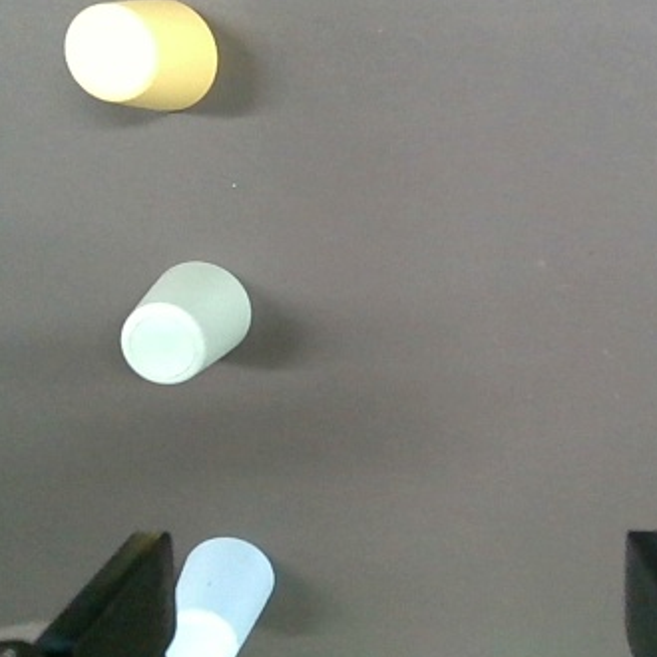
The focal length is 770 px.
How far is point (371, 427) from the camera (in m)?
0.61
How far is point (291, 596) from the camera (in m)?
0.65
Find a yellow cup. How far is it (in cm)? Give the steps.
Position in the image: (144, 54)
Edge pixels: (141, 0), (141, 106)
Size in pixels = 106 - 0 = 106 px
Real size ~ 6.4 cm
Distance = focal length * real size / size in pixels = 770 * 6.4 / 106 = 46.5 cm
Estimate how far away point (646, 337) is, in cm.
58.9
